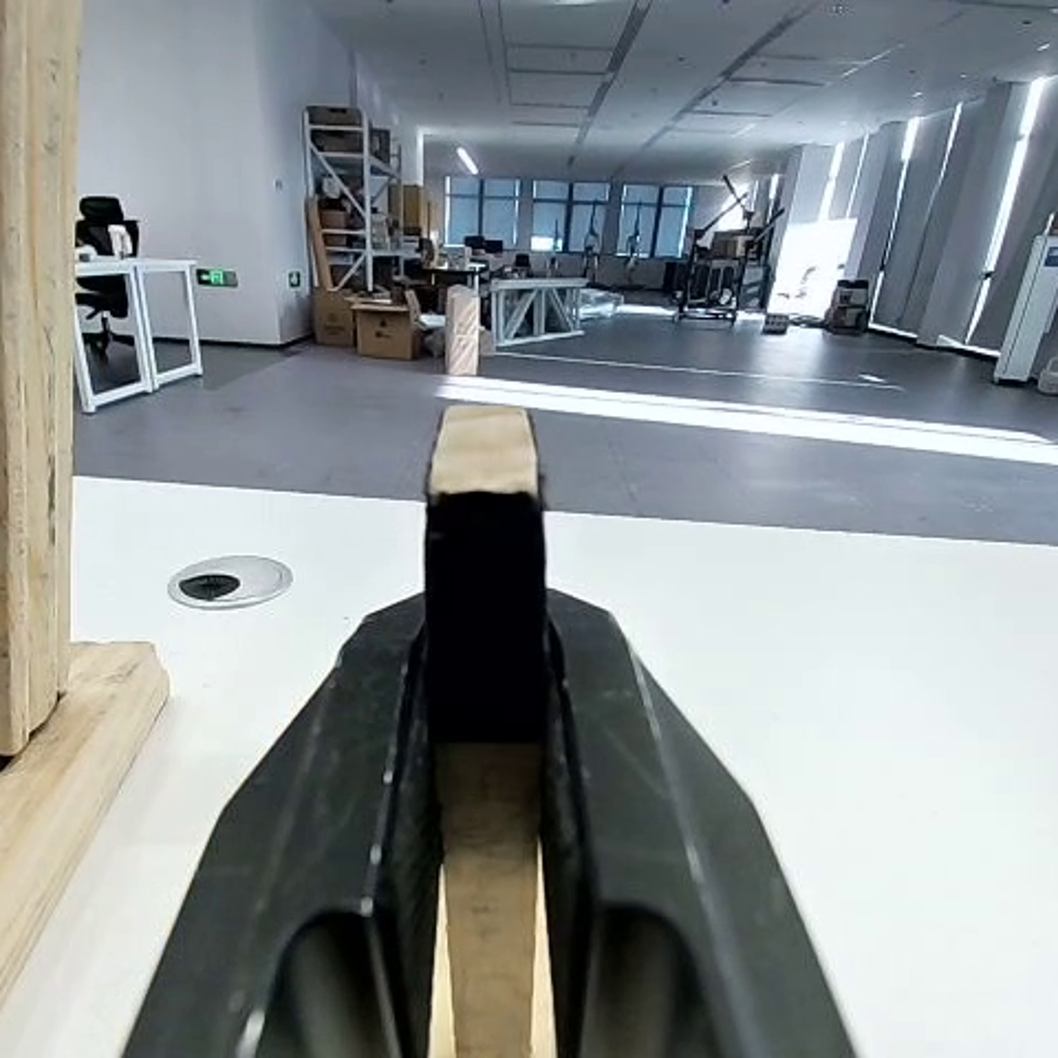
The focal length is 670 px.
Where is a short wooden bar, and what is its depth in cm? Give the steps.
Pixel: (483, 474)
Endpoints: (433, 732), (544, 730)
Size in the image = √((544 − 433)² + (732 − 730)²) = 111 px
Real size ≈ 1.2 cm
Depth = focal length × real size ÷ size in the image = 670 × 1.2 ÷ 111 = 7.2 cm
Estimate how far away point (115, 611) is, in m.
0.288
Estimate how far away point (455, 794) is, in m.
0.074
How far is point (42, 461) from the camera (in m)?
0.163
